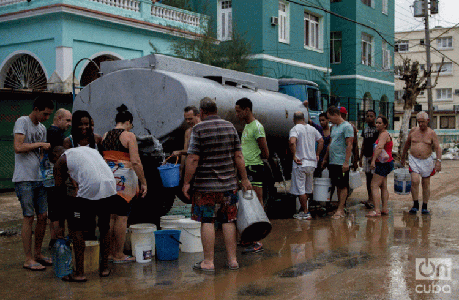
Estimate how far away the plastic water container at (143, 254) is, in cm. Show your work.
Opposite edges: (143, 244), (143, 262)
Actual size ≈ 21.8 cm
Apparent size = 262 − 244 = 18 px
Focal length ≈ 510 px
Depth = focal length × actual size ÷ apparent size = 510 × 21.8 ÷ 18 = 617.7 cm
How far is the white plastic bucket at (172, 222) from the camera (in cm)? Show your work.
Opposite edges: (160, 218), (185, 217)
Actual size ≈ 32.1 cm
Apparent size = √((185 − 160)² + (218 − 217)²) = 25 px
Depth = focal length × actual size ÷ apparent size = 510 × 32.1 ÷ 25 = 654.8 cm
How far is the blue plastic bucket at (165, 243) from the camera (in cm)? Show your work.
Opposite edges: (167, 229), (167, 260)
Actual size ≈ 36.6 cm
Apparent size = 260 − 229 = 31 px
Depth = focal length × actual size ÷ apparent size = 510 × 36.6 ÷ 31 = 602.1 cm
